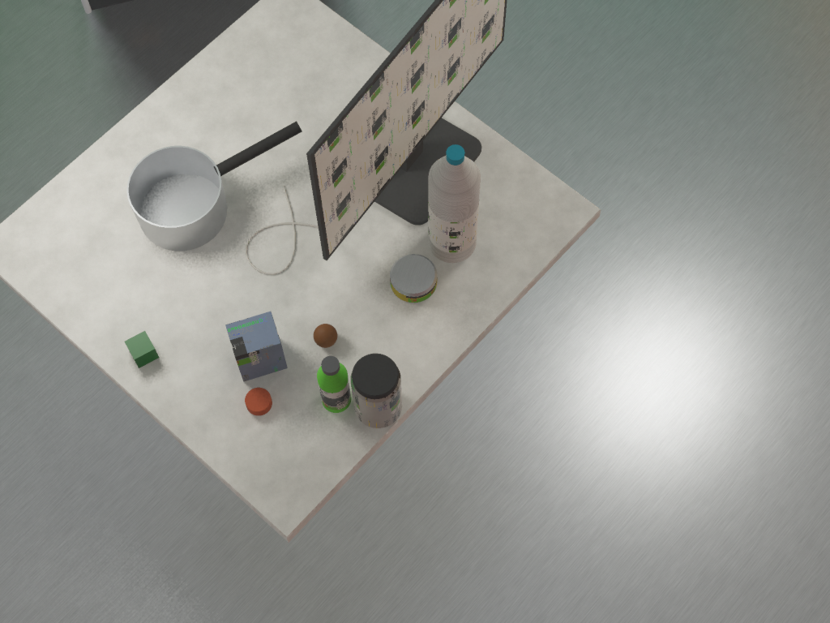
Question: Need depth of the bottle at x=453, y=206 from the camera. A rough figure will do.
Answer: approximately 2.2 metres

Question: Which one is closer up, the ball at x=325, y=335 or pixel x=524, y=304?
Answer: the ball at x=325, y=335

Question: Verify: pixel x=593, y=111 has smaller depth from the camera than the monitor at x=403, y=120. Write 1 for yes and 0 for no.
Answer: 0

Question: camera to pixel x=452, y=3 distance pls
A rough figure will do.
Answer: approximately 2.2 metres

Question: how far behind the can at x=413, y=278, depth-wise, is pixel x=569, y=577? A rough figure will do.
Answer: approximately 0.7 metres

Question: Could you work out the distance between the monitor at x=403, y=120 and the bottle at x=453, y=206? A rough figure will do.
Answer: approximately 0.2 metres

